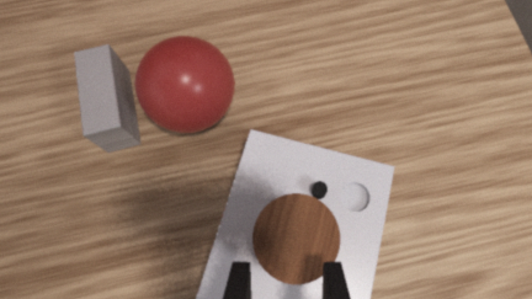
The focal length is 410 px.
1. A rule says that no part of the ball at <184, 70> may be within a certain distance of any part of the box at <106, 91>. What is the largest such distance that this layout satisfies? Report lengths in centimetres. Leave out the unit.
1.2
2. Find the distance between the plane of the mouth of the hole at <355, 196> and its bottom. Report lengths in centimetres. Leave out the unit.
0.6
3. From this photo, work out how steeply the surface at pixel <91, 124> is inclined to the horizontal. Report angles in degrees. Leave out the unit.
1
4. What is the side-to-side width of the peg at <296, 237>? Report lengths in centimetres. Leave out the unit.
4.0
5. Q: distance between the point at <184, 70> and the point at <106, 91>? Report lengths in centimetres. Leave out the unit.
6.3
